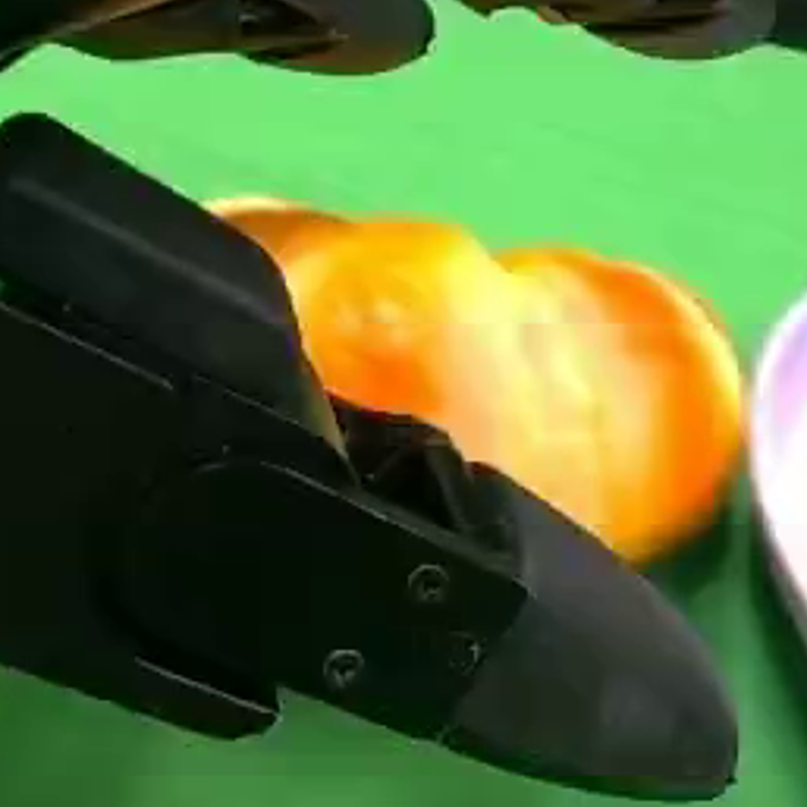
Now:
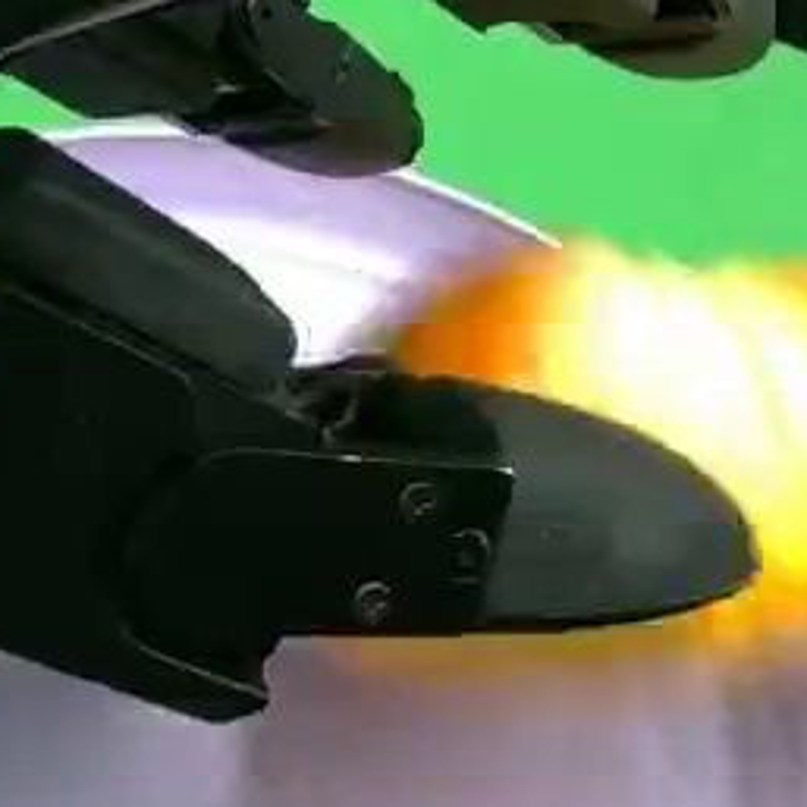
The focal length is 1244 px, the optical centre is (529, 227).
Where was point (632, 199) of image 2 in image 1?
out of view
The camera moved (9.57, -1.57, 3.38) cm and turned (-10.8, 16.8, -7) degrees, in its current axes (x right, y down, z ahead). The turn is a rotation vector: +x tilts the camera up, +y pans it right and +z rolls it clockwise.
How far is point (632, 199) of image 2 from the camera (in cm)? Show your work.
Same point in image 1: out of view, so can't triangulate
Estimated depth: about 35.6 cm
